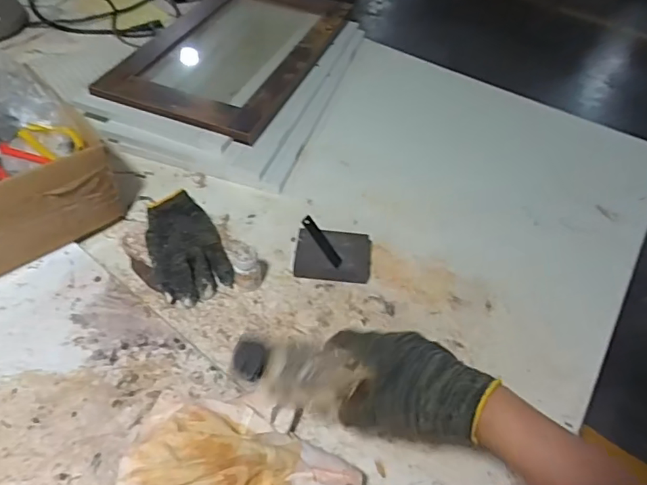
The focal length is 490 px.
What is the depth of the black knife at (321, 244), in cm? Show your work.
Opposite edges: (304, 217), (340, 265)
True span across the line of sight ≈ 8.1 cm
Apparent span = √((340 - 304)² + (265 - 217)²) = 60 px
Distance from the camera = focal length × true span / apparent span = 490 × 8.1 / 60 = 66.2 cm
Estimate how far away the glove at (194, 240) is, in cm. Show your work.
Opposite edges: (161, 200), (206, 298)
True span across the line of sight ≈ 14.2 cm
Apparent span = √((206 - 161)² + (298 - 200)²) = 108 px
Distance from the camera = focal length × true span / apparent span = 490 × 14.2 / 108 = 64.4 cm
